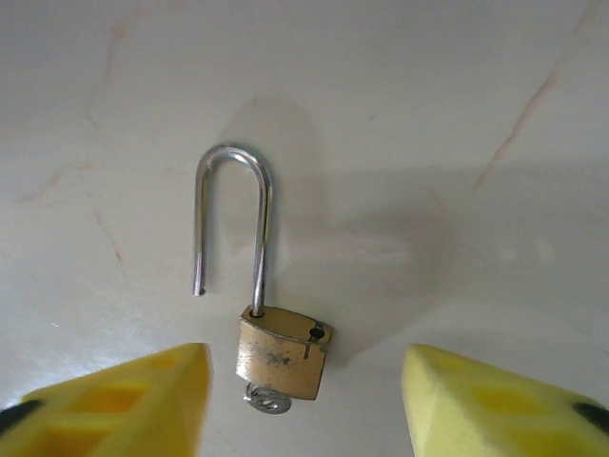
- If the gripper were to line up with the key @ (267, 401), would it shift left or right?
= left
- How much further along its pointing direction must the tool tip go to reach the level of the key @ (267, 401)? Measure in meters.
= 0.027
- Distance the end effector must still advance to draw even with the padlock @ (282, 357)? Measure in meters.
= 0.021
